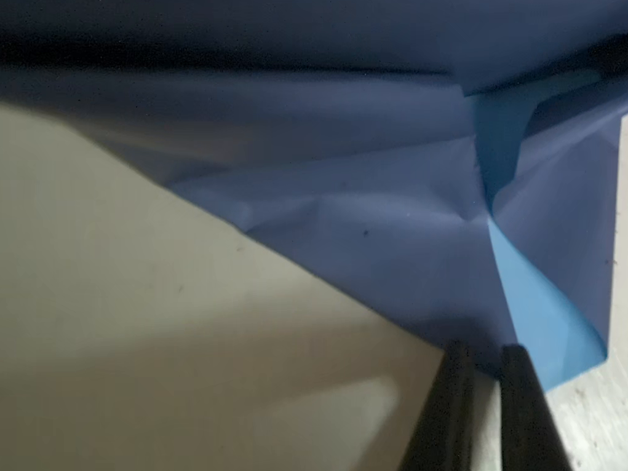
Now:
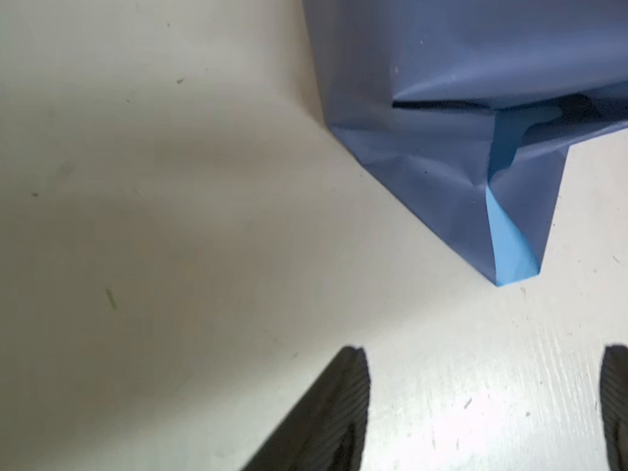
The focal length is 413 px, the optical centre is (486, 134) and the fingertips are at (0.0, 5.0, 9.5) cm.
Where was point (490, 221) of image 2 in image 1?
[504, 280]
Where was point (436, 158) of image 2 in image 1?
[381, 189]
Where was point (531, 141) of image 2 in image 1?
[547, 124]
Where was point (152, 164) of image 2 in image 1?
out of view
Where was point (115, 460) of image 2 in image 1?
out of view
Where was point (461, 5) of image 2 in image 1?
out of view
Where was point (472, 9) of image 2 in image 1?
out of view
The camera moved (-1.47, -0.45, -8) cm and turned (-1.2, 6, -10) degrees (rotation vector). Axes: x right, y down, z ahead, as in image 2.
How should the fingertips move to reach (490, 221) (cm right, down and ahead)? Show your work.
Match in image 1: (504, 280)
Lens distortion: small
Corrected for the turn = (504, 280) rotated by (1.2, -6, 10) degrees = (436, 268)
Shift in x = 436 - 490 = -54 px
Pixels from centre = 436 - 486 = -50 px
Depth = (focal length * move right - pixels from centre * move ahead) / shift = (413 * (-1.47) - (-50) * (-8)) / (-54) = (-607.11 - 400) / (-54) = -1007.11 / (-54) = 18.7 cm
Right of the camera ≈ 0.2 cm
Down from the camera ≈ 3.7 cm
From the fingertips = (right, down, depth) - fingertips = (0.2, 3.7, 18.7) - (0.0, 5.0, 9.5) = (0.2, -1.3, 9.2) cm
Would closing now pinch that exact spot? no
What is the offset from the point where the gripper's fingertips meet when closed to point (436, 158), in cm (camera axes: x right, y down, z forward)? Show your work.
Match in image 1: (381, 189)
Lens distortion: small
Corrected for the turn = (381, 189) rotated by (1.2, -6, 10) degrees = (326, 158)
Shift in x = 326 - 436 = -110 px
Pixels from centre = 326 - 486 = -160 px
Depth = (focal length * move right - pixels from centre * move ahead) / shift = (413 * (-1.47) - (-160) * (-8)) / (-110) = (-607.11 - 1280) / (-110) = -1887.11 / (-110) = 17.2 cm
Right of the camera = (x - centre x) * depth / focal length = (436 - 486) * 17.2 / 413 = -2.1 cm
Down from the camera = (y - centre y) * depth / focal length = (158 - 134) * 17.2 / 413 = 1.0 cm
From the fingertips = (right, down, depth) - fingertips = (-2.1, 1.0, 17.2) - (0.0, 5.0, 9.5) = (-2.1, -4.0, 7.7) cm
Would closing now pinch that exact spot? no
